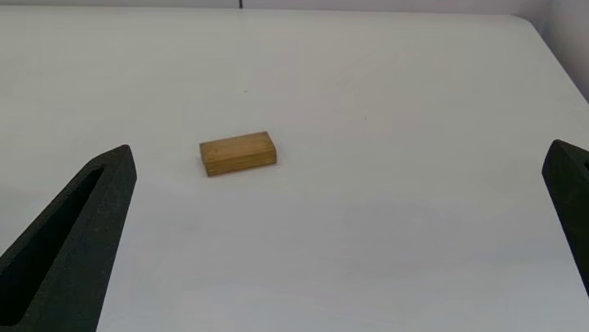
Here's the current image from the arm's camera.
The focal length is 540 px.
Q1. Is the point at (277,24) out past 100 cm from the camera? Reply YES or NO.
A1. NO.

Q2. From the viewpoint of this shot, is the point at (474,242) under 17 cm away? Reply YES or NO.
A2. NO.

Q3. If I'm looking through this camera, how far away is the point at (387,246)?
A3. 39.9 cm.

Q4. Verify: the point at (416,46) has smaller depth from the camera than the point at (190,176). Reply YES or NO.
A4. NO.

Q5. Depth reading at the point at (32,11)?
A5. 67.0 cm.

